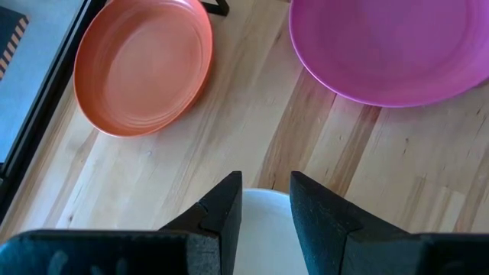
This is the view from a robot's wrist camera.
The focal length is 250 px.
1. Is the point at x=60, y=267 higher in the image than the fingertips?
no
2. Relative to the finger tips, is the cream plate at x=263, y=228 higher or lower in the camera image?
lower
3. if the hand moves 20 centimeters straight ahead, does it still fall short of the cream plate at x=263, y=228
no
